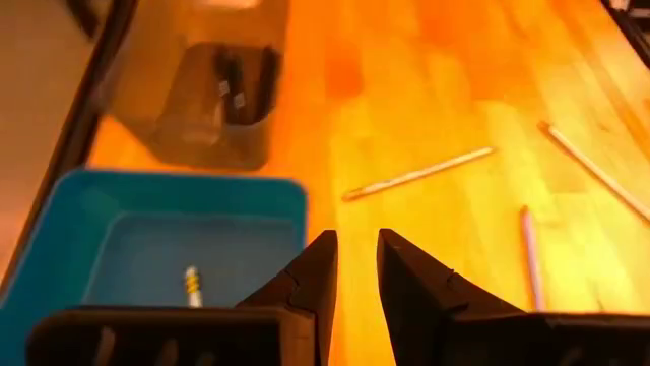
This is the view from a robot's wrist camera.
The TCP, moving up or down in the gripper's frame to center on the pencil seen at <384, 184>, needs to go 58 mm down.
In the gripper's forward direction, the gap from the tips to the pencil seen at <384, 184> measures 220 mm.
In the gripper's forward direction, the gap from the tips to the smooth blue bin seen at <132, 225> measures 164 mm.
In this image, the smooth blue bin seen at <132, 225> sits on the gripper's left.
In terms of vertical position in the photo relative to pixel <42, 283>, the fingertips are further up.
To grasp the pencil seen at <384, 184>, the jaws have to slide right.
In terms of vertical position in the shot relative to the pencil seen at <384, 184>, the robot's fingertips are further down.
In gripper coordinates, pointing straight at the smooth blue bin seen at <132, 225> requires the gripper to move down.
